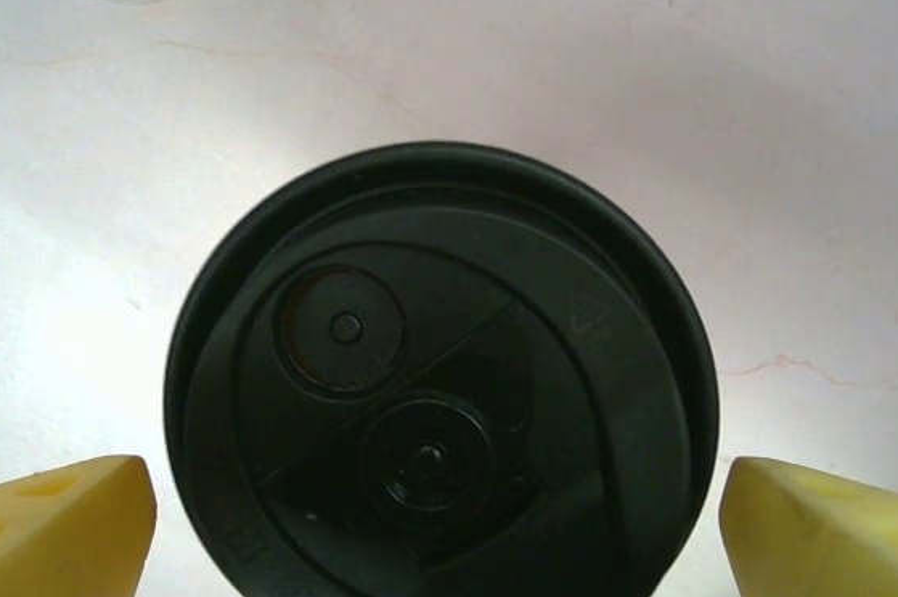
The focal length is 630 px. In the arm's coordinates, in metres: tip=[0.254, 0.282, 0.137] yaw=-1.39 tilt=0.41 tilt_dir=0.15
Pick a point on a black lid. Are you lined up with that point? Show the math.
Black lid: at (440, 385)
Spot straight below the gripper: (438, 490)
Error right in the picture: about 0.000 m
Error up in the picture: about 0.016 m
Picture right, in the arm's axes = (cos(yaw), sin(yaw)) = (cos(-1.39), sin(-1.39)) = (0.180, -0.984)
Picture up, in the arm's axes = (-sin(yaw), cos(yaw)) = (0.984, 0.180)
Move = error right * picture right + error up * picture up = 0.000 * (0.180, -0.984) + 0.016 * (0.984, 0.180) = (0.016, 0.003) m
Goal = tip + move = (0.254, 0.282) + (0.016, 0.003) = (0.270, 0.285) m
Length of the move = sqrt(0.016^2 + 0.003^2) = 0.016 m
Lined up (within 0.02 m)? 0.016 < 0.02, so yes
